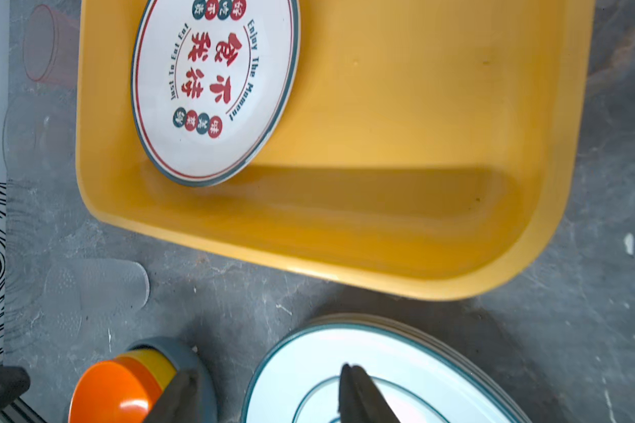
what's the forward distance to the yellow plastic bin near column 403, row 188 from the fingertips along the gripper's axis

About 13.3cm, forward only.

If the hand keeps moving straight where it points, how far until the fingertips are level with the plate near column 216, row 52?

25.2cm in the pointing direction.

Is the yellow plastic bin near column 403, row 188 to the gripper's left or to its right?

Right, that's it.

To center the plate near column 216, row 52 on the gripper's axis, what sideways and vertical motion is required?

The in-plane displacement from the gripper axis to the plate near column 216, row 52 amounts to 4.1cm to the left and 5.2cm up.

